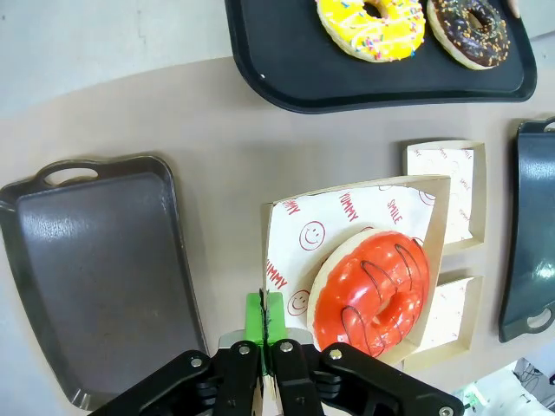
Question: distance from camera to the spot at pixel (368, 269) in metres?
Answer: 0.164 m

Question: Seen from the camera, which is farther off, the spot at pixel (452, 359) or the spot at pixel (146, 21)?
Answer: the spot at pixel (452, 359)

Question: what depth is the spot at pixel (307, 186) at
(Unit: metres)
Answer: 0.378 m

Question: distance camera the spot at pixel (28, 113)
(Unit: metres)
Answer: 0.327 m

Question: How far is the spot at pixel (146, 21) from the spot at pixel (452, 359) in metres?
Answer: 0.712 m

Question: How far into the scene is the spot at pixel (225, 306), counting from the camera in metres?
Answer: 0.400 m

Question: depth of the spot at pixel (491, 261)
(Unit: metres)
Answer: 0.426 m

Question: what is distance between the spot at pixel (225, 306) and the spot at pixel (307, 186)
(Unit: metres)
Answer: 0.188 m

